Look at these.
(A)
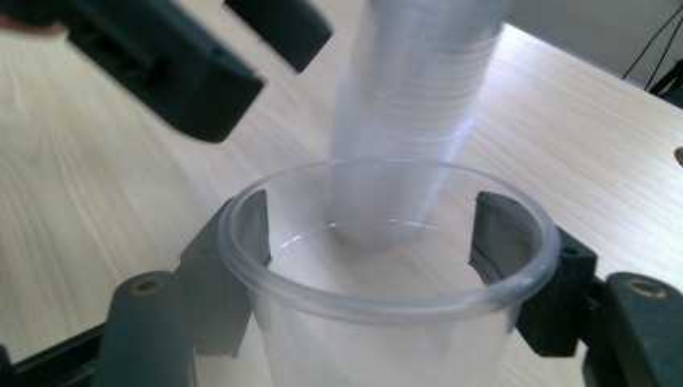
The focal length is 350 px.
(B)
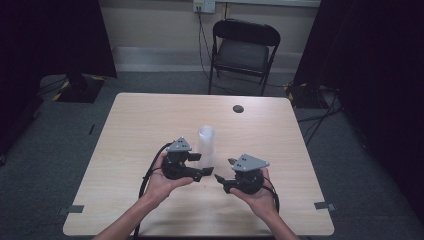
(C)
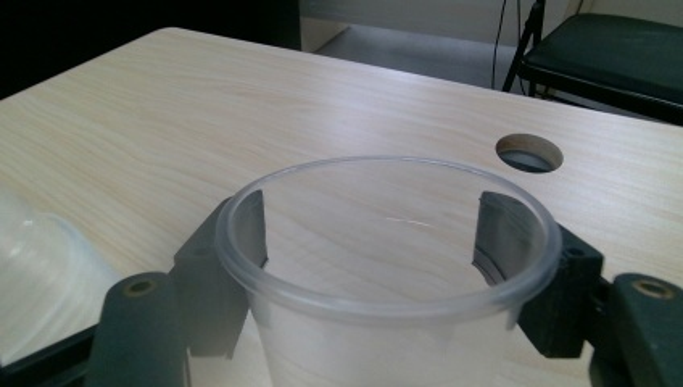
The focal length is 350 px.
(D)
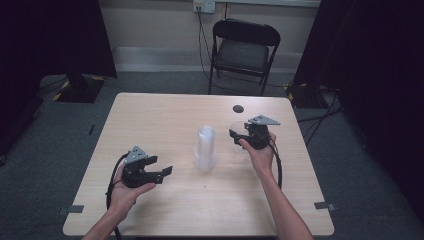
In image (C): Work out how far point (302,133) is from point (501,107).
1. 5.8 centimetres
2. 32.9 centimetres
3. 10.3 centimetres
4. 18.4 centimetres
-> 4.
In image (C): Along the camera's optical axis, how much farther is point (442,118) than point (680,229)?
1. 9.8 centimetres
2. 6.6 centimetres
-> 1.
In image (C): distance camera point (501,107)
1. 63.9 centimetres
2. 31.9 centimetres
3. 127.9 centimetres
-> 2.
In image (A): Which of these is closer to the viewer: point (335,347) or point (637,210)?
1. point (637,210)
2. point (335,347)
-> 2.
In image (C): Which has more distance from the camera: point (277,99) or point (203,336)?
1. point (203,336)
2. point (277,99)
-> 2.
